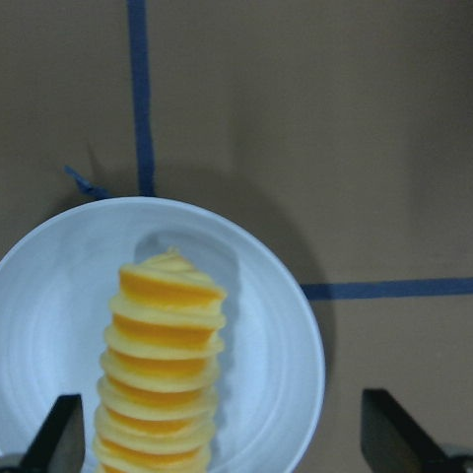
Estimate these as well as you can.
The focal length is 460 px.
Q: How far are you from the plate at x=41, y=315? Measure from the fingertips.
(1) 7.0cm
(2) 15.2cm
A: 2
